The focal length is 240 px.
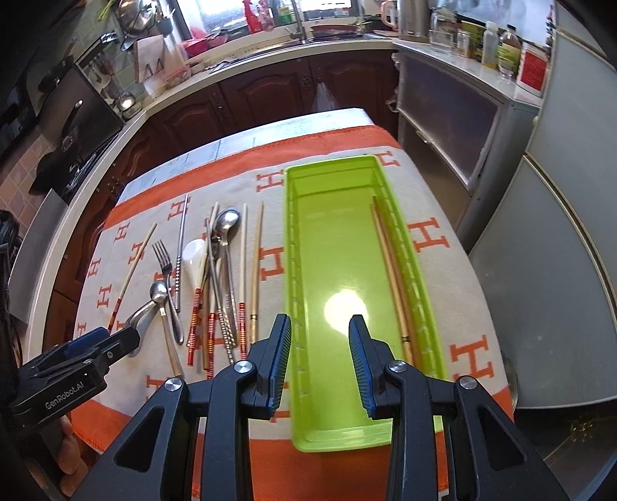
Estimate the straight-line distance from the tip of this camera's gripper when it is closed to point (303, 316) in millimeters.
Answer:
99

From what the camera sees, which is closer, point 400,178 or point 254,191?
point 400,178

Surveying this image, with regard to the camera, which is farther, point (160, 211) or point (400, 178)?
point (160, 211)

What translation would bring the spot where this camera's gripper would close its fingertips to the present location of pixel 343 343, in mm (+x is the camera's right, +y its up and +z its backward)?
(21, -37, -81)

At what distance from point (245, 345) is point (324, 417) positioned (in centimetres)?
10.5

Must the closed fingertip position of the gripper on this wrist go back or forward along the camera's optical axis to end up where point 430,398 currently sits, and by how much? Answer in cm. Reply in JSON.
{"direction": "back", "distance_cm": 6.7}

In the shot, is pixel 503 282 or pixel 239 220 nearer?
pixel 239 220

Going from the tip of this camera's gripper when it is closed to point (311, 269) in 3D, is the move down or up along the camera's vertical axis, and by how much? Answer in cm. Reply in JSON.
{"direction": "up", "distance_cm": 3.1}

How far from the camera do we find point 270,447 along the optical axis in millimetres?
169

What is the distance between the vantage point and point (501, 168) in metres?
0.442

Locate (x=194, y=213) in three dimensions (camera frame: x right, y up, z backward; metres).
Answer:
(-0.203, 0.084, -0.340)

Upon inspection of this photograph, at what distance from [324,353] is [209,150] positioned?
48.8 cm

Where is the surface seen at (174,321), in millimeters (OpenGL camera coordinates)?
(-178, -70, -247)

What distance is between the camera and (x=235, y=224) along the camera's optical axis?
0.307 metres

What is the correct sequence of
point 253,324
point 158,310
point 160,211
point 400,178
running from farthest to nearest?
1. point 160,211
2. point 400,178
3. point 158,310
4. point 253,324

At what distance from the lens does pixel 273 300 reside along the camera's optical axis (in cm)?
24.5

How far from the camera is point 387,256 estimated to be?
24.1cm

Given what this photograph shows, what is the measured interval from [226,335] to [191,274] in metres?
0.095

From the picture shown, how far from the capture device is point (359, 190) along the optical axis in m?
0.301

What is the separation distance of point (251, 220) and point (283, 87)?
2.608 feet

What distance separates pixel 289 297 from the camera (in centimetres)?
19.5

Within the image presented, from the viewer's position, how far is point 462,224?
26.47 inches

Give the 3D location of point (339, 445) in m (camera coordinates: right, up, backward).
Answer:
(0.015, -0.127, -0.131)

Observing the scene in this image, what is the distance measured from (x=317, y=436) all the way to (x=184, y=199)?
16.22 inches

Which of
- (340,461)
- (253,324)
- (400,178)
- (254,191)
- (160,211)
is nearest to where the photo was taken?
(340,461)

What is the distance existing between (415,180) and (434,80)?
1.876ft

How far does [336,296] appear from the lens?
9.25 inches
